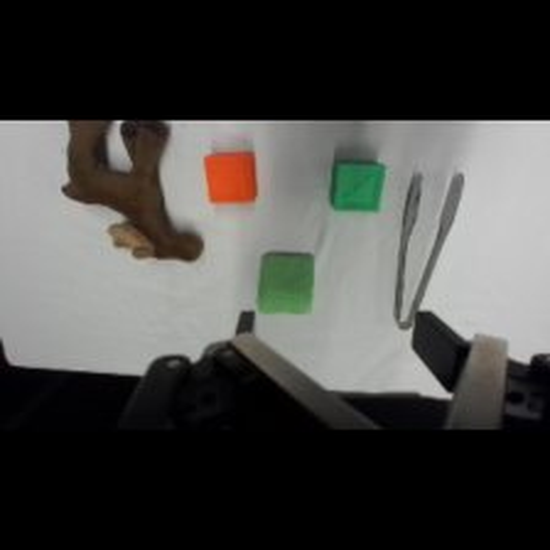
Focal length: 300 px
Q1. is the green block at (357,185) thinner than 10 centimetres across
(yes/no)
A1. yes

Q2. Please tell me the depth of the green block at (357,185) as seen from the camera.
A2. 35.5 centimetres

